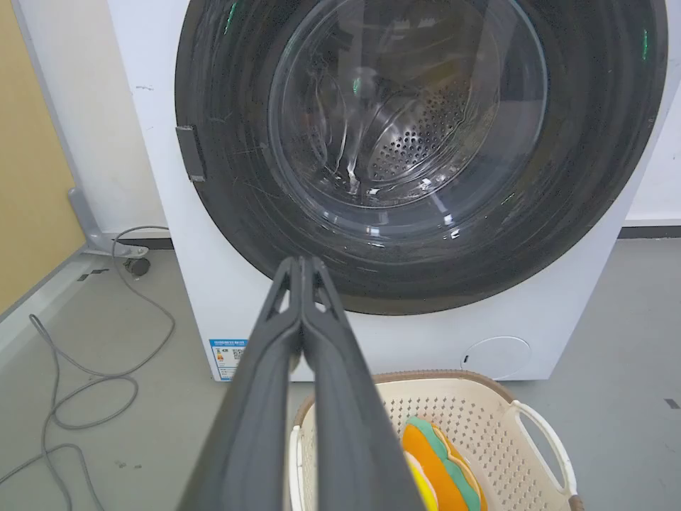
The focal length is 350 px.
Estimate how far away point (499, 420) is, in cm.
46.8
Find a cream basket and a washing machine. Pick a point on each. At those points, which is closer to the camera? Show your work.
Cream basket: at (455, 398), depth: about 50.5 cm
Washing machine: at (408, 139), depth: about 45.3 cm
Depths: 45.3 < 50.5
Closer: washing machine
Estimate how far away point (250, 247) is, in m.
0.454
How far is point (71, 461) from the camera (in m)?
0.579
